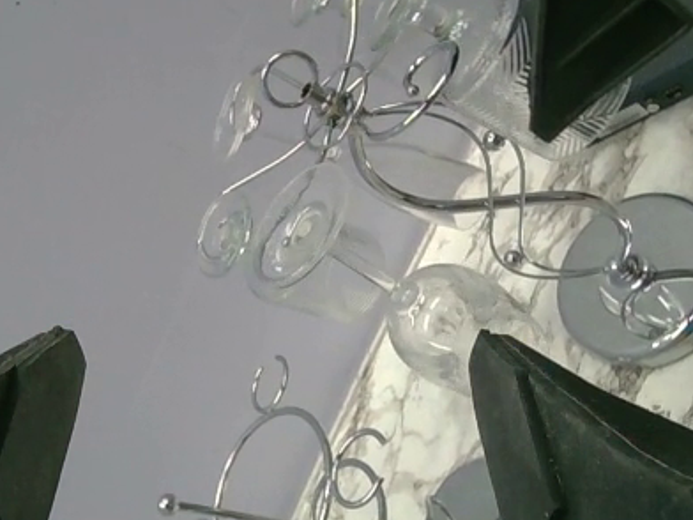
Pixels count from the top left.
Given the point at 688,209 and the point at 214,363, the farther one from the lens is the point at 214,363.
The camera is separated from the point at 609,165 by 651 millimetres.
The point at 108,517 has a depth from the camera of 748 millimetres.
